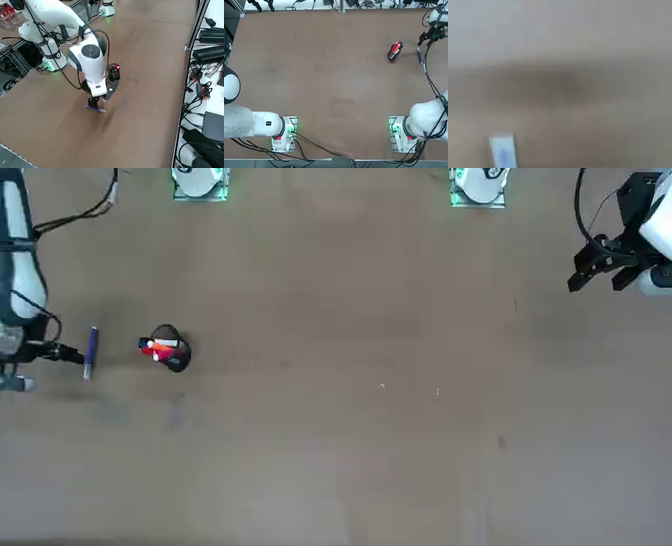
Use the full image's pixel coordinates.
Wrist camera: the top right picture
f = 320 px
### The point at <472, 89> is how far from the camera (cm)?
About 21.3 centimeters from the camera.

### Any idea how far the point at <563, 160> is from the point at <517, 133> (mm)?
39 millimeters

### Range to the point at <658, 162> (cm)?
23.8 centimeters.

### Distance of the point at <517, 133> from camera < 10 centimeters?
no

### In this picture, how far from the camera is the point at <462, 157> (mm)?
217 millimeters.

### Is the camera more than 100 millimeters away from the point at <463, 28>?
yes

